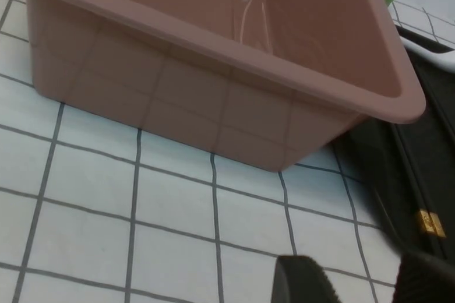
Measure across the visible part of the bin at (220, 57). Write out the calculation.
Actual size ≈ 20.9 cm
Edges: (31, 59), (408, 59)
Apparent size = 408 - 31 = 377 px
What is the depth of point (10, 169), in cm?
26.3
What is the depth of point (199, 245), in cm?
27.5
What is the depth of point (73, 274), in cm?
23.6
